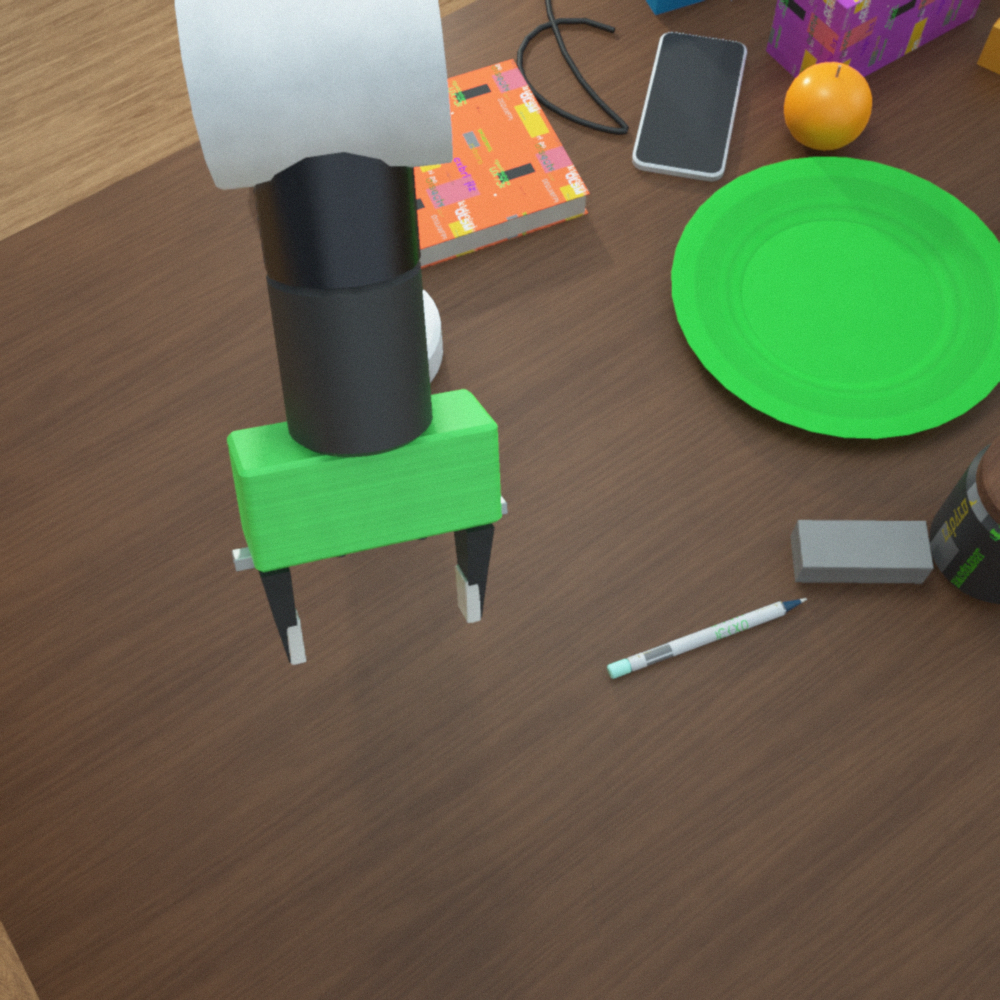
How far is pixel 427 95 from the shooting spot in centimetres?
38.5

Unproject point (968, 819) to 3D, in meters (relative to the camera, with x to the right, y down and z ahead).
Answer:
(0.275, 0.188, 0.706)

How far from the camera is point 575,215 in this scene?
0.916 m

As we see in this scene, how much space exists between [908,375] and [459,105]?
15.72 inches

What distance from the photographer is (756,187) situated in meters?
0.909

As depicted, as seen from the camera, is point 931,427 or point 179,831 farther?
point 931,427

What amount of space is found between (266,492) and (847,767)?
0.430 m

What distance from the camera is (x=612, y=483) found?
81.1 centimetres

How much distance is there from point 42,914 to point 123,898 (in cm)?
4.6

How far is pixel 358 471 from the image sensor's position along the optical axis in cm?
46.5

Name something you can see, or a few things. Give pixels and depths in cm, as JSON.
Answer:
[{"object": "plate", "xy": [842, 297], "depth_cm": 87.3}]

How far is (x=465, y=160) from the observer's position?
914mm

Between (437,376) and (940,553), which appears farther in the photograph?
(437,376)

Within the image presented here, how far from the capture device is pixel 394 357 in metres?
0.441

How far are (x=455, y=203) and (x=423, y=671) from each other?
358 millimetres

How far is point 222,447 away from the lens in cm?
82.9

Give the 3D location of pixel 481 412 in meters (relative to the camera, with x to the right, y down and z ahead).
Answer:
(-0.007, -0.035, 0.487)

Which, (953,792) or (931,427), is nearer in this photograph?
(953,792)
